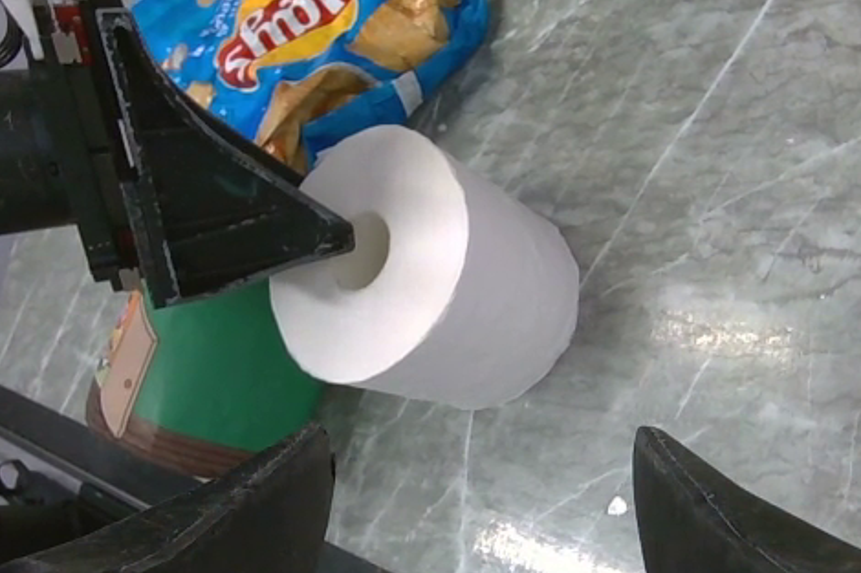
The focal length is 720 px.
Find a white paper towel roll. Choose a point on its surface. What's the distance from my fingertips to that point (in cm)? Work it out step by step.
Where the fingertips would meet: at (479, 444), depth ≈ 14.9 cm
White paper towel roll: at (447, 308), depth ≈ 27.8 cm
Ahead = object depth - fingertip depth = 27.8 - 14.9 = 12.9 cm
Right of the fingertips ≈ -1.7 cm
Down from the fingertips ≈ -3.7 cm
Straight-line distance = √(ahead² + right² + down²) = √(12.9² + (-1.7)² + (-3.7)²) = 13.5 cm
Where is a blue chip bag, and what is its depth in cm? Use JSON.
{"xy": [310, 37], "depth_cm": 42.5}
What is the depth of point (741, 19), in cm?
34.2
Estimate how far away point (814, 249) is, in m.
0.31
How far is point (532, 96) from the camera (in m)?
0.40
